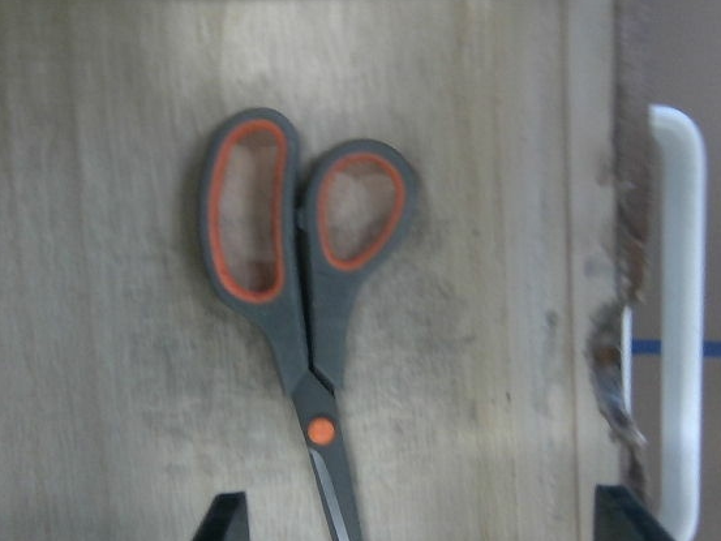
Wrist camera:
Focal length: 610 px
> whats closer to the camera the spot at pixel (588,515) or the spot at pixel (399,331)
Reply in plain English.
I'd say the spot at pixel (588,515).
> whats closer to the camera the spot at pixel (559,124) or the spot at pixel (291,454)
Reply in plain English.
I'd say the spot at pixel (559,124).
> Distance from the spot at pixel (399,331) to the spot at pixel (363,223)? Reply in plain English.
approx 44 millimetres
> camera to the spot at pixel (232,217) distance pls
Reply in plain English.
Looks like 223 millimetres.
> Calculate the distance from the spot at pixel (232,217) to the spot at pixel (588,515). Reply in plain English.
About 161 millimetres, straight-line.
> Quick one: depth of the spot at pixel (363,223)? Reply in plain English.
Looks like 227 millimetres.
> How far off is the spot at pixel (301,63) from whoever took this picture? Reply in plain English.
Depth: 220 millimetres.
